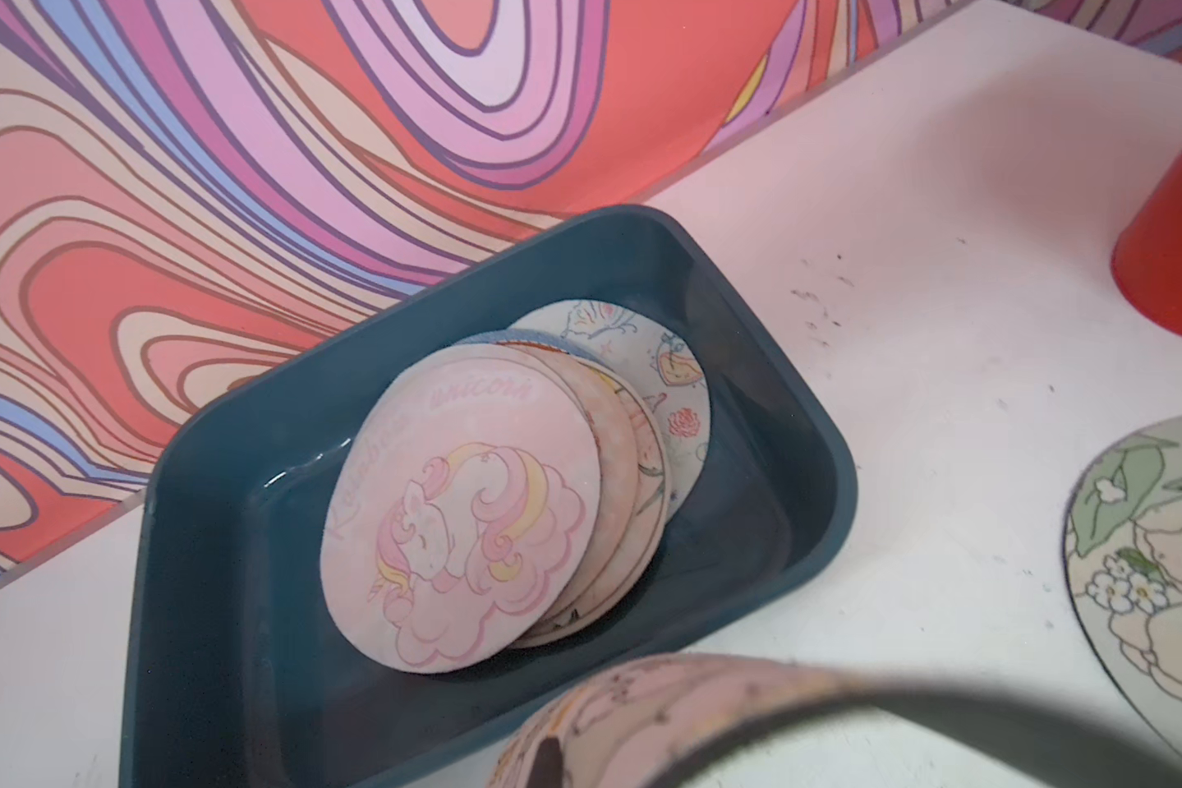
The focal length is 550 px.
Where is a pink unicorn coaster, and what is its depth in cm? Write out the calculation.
Position in the image: (465, 501)
Edge pixels: (402, 670), (520, 361)
Apparent size = sqrt((520 - 402)**2 + (670 - 361)**2) = 331 px
Real size ~ 17.9 cm
Depth = focal length * real size / apparent size = 550 * 17.9 / 331 = 29.7 cm
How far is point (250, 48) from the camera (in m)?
0.315
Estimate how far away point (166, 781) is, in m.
0.260
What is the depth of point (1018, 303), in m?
0.321
